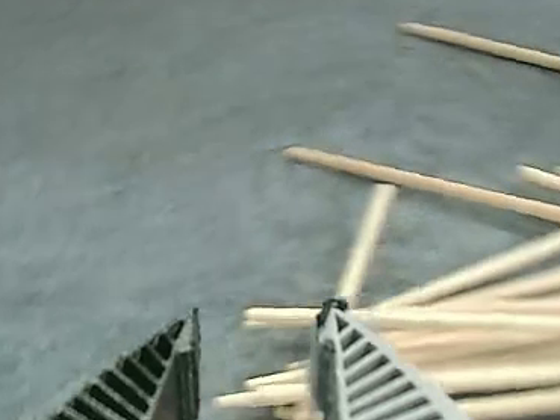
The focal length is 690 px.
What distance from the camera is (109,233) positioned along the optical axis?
0.267 meters

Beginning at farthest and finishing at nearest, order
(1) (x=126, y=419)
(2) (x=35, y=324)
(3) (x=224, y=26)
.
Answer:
(3) (x=224, y=26) → (2) (x=35, y=324) → (1) (x=126, y=419)

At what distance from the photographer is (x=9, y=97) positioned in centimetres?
31.4

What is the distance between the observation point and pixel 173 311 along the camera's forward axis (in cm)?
24.8

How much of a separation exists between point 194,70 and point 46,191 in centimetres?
9.0

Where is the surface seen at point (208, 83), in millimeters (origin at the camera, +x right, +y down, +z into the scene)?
(-33, -58, 313)

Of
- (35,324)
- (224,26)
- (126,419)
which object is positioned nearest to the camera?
(126,419)

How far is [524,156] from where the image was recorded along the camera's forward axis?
287 millimetres

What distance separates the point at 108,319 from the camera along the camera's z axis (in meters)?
0.245

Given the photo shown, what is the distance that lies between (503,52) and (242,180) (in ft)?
0.436

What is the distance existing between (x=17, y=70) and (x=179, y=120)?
0.091 meters

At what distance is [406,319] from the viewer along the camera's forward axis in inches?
8.75

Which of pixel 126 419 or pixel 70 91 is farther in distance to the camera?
pixel 70 91

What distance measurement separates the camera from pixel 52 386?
0.231m

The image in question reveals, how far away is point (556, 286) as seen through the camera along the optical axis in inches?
9.73

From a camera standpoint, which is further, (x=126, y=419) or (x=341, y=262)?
(x=341, y=262)

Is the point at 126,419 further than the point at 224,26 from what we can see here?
No

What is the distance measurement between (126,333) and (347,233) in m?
0.091

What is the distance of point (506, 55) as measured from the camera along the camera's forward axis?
12.53 inches

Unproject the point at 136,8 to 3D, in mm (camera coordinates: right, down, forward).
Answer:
(-73, -103, 346)

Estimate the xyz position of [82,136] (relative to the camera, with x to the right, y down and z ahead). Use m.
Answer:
(-0.087, -0.032, 0.297)

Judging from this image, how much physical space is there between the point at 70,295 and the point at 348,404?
168 mm

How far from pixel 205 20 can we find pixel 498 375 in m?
0.213
